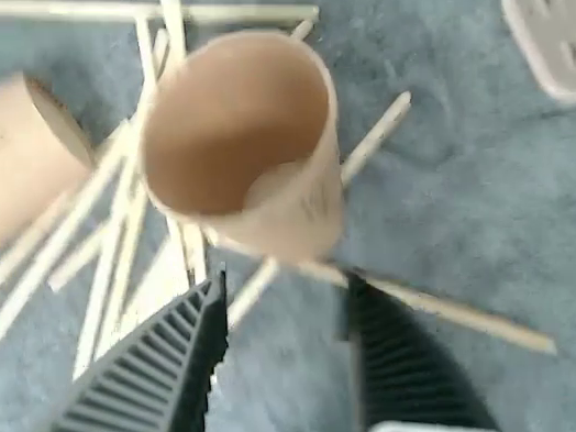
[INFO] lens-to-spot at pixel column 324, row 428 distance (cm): 26
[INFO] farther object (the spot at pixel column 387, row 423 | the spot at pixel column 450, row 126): spot at pixel column 450, row 126
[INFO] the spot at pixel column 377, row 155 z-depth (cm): 24
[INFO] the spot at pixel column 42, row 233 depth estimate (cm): 26
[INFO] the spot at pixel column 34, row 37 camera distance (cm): 24
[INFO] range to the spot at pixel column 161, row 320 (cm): 11
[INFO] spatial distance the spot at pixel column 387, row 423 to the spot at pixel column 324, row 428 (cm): 20
